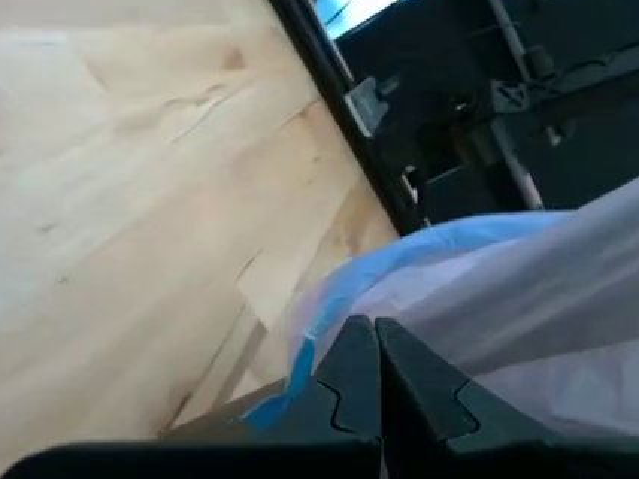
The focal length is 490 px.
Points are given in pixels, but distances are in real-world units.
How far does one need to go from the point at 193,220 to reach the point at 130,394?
0.332 feet

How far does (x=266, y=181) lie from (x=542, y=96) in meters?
0.302

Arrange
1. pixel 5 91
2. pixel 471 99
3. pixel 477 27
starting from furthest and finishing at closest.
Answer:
pixel 477 27, pixel 471 99, pixel 5 91

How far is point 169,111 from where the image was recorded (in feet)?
0.905

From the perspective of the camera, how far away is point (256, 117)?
1.215 feet

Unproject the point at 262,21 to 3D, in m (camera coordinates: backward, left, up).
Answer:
(-0.472, 0.055, 0.210)

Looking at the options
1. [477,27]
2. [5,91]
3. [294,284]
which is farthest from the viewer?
[477,27]

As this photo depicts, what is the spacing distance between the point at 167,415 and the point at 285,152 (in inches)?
9.83

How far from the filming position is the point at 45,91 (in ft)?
0.672

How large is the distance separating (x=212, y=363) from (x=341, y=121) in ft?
1.233

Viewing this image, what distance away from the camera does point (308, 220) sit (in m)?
0.378

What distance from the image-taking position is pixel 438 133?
1.690 ft

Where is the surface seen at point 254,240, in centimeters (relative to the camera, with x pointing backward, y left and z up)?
(-29.8, 4.0, -0.1)

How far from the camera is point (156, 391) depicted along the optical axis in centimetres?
18.9

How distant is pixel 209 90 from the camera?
327mm

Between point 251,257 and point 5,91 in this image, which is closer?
point 5,91

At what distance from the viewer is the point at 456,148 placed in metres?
0.516

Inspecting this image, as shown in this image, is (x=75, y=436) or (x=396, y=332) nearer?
(x=396, y=332)

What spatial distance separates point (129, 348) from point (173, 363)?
0.074ft

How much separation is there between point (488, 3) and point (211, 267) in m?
0.751

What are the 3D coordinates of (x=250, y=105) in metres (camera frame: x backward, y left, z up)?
(-0.371, 0.052, 0.101)

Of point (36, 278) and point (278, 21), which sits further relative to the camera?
point (278, 21)

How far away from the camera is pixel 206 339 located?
22.6cm
